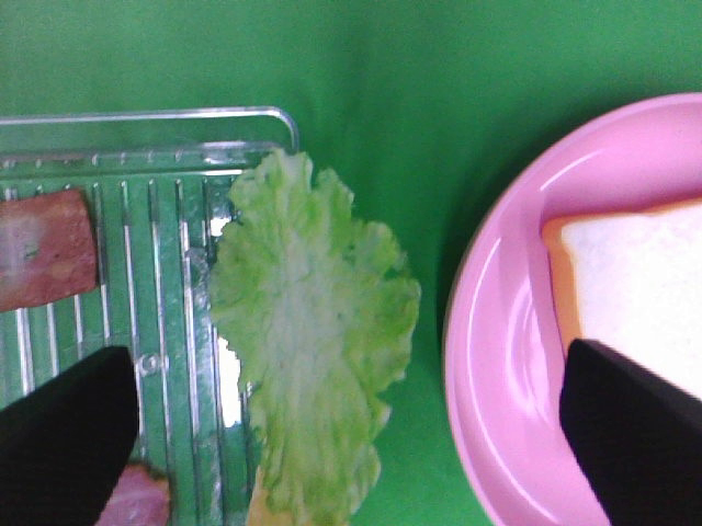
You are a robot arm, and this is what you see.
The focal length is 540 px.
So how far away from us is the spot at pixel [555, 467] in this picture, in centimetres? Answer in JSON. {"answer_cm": 24.2}
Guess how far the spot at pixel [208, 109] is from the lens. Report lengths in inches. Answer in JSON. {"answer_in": 8.8}
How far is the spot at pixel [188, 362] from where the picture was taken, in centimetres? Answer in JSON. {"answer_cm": 23.1}
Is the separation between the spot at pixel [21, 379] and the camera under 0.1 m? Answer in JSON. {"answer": false}
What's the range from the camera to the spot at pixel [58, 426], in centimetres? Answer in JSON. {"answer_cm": 9.0}
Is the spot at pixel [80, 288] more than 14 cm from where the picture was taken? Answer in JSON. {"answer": true}
